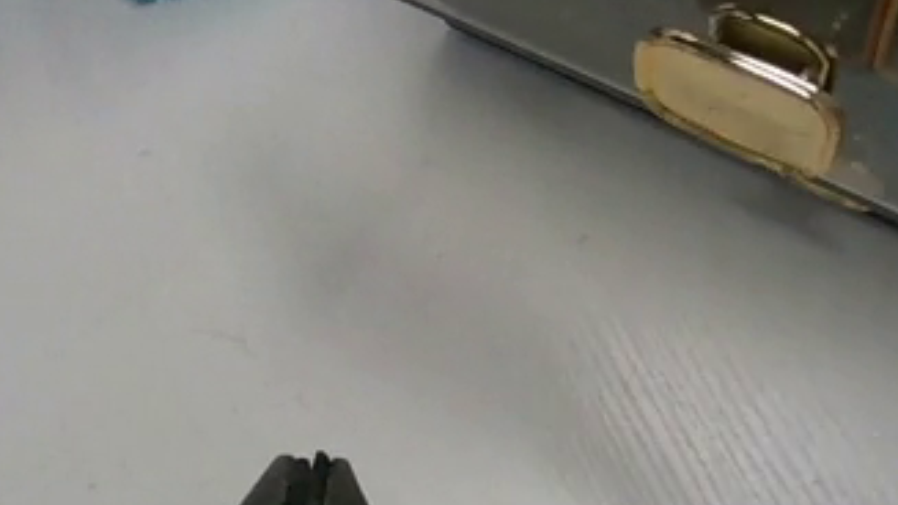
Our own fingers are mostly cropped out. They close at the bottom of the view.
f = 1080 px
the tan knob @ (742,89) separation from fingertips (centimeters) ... 10
